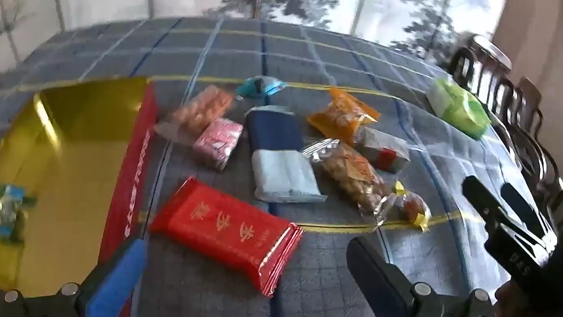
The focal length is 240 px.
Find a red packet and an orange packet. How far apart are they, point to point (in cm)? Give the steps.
Red packet: at (253, 242), depth ≈ 16.2 cm
Orange packet: at (343, 115), depth ≈ 24.7 cm
Gap across the image ≈ 14.8 cm
Depth gap = 24.7 − 16.2 = 8.5 cm
Distance = √(gap across the image² + depth gap²) = √(14.8² + 8.5²) = 17.1 cm
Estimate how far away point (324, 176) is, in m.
0.230
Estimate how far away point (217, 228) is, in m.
0.168
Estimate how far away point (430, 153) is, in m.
0.270
